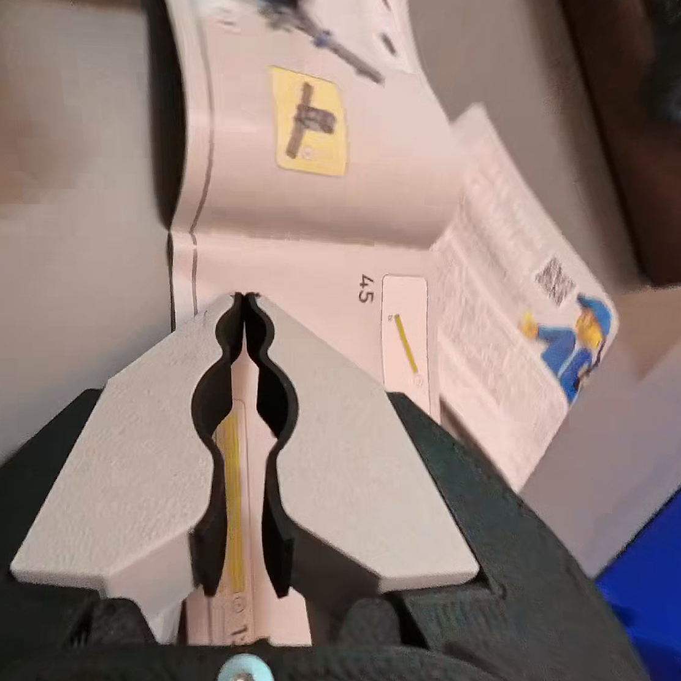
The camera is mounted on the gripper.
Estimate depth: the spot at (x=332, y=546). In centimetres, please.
about 6.8 cm
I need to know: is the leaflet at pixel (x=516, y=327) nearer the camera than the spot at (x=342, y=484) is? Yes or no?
no
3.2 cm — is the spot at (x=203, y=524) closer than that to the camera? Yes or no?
no
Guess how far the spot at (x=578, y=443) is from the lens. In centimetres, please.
about 26.4 cm
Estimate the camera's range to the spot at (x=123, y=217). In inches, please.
about 5.2 in
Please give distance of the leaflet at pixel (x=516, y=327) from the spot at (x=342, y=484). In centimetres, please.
about 17.0 cm
